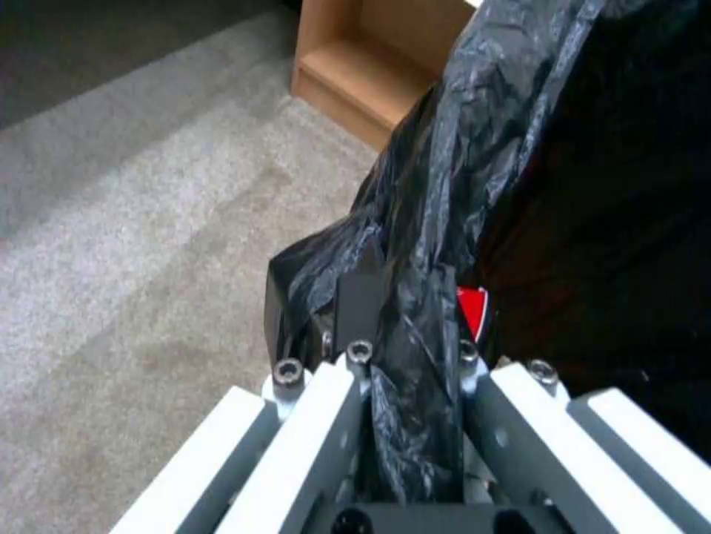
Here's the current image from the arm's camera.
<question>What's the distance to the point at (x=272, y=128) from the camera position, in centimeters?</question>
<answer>73.3 cm.</answer>
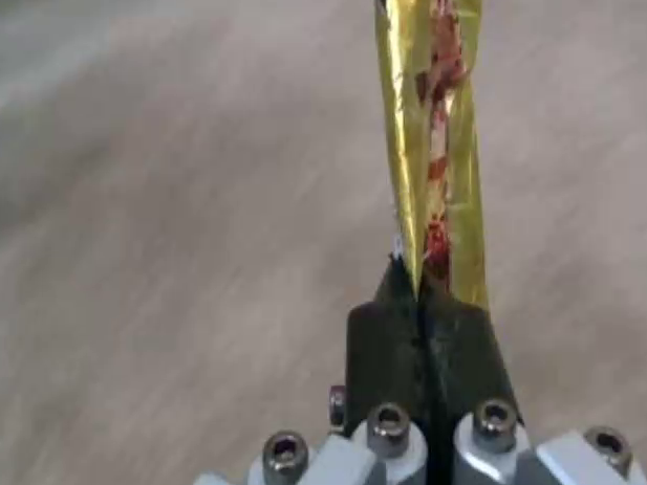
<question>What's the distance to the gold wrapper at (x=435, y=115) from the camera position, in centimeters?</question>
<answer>13.8 cm.</answer>
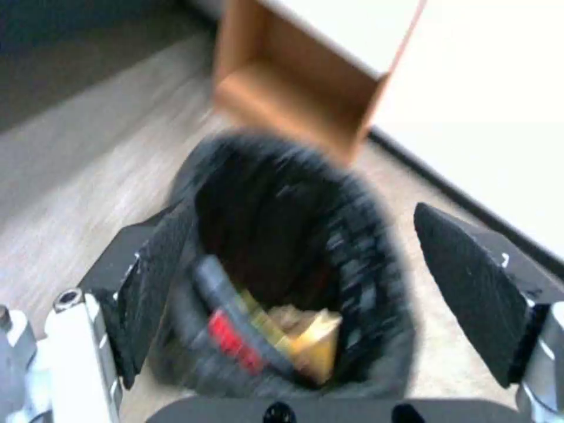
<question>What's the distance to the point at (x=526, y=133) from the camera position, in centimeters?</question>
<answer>79.2 cm.</answer>
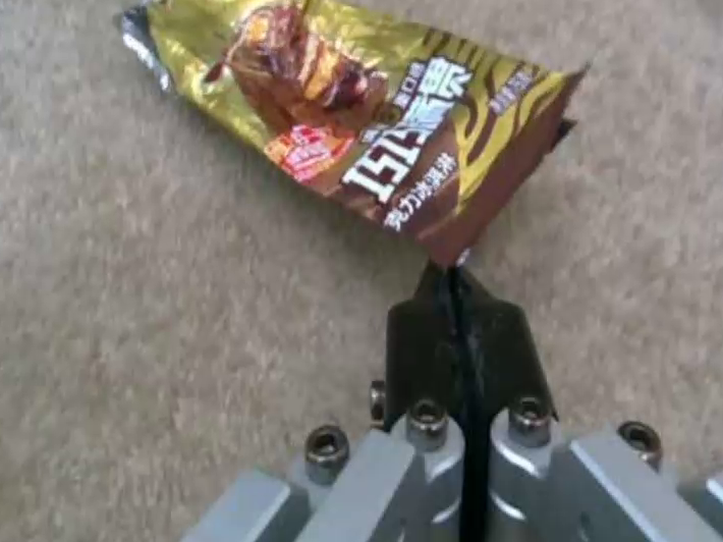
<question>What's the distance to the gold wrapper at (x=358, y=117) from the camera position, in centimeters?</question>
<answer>16.5 cm.</answer>
